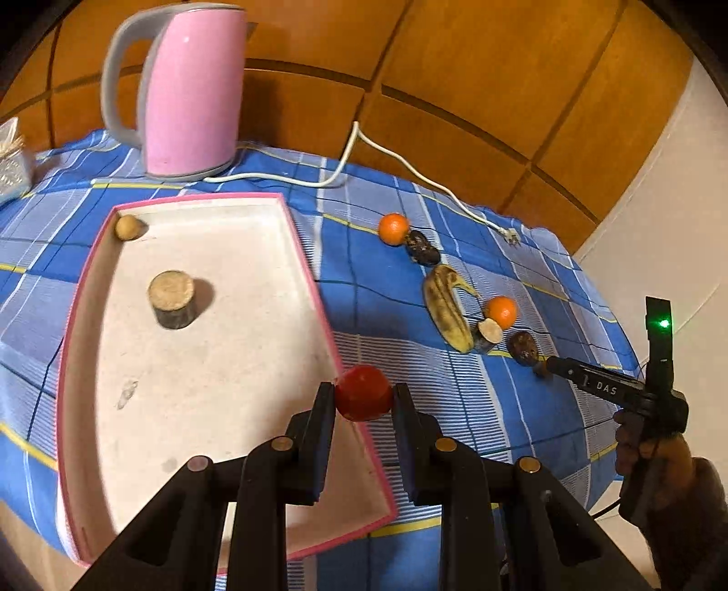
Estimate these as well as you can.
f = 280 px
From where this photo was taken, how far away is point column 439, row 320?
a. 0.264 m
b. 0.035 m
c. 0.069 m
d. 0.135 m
a.
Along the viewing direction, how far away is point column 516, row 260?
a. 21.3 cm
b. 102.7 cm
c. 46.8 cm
c.
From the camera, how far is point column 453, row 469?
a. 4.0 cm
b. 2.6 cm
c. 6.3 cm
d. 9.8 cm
c.
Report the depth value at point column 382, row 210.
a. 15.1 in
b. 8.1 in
a.
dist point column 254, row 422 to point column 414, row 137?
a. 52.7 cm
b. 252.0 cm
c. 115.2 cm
a.
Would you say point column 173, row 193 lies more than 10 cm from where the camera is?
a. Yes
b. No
a.
